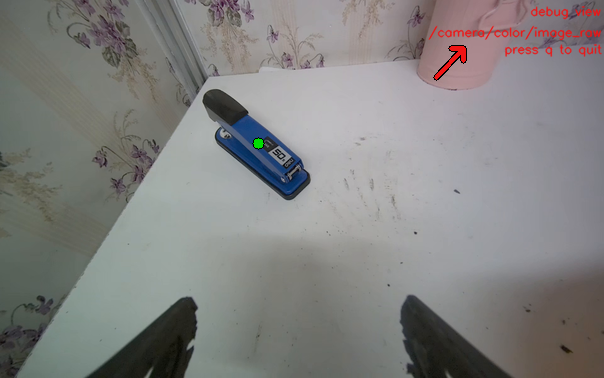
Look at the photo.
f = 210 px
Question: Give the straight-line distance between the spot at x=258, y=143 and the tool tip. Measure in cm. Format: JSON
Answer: {"answer_cm": 15.3}

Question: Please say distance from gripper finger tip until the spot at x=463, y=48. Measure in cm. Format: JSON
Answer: {"answer_cm": 31.5}

